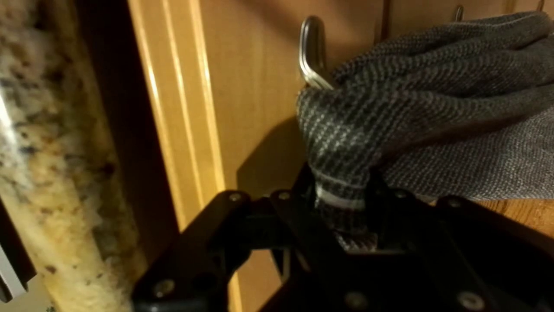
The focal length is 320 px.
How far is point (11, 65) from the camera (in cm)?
8.1
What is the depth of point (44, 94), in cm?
8.7
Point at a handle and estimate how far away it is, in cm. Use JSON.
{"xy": [312, 49], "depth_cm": 14.6}
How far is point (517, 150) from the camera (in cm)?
17.1
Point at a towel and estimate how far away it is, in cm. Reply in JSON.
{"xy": [426, 103], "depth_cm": 13.8}
